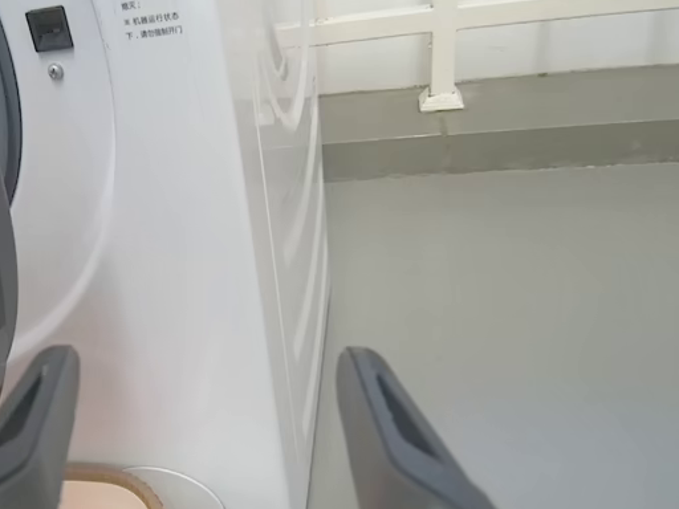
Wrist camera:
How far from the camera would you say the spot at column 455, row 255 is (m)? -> 0.94 m.
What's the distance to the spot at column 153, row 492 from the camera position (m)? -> 0.48 m.
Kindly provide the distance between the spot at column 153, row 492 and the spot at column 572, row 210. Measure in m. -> 0.76 m.
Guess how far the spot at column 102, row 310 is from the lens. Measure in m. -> 0.38 m.
